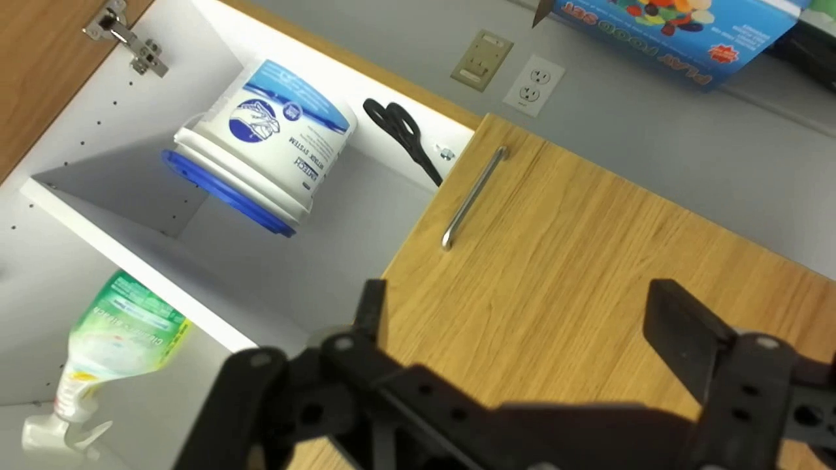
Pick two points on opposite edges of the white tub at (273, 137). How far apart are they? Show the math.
Physical size ≈ 16.2 cm
Opposite edges: (214, 104), (326, 174)
Apparent size = √((326 − 214)² + (174 − 104)²) = 132 px
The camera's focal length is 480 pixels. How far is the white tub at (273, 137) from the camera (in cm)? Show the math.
Distance = focal length × physical size ÷ apparent size = 480 × 16.2 ÷ 132 = 58.9 cm
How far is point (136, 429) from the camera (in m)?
0.76
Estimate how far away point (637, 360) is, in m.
0.39
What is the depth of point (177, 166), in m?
0.57
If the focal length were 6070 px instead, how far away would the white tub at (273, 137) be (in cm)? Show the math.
Distance = focal length × physical size ÷ apparent size = 6070 × 16.2 ÷ 132 = 745.0 cm
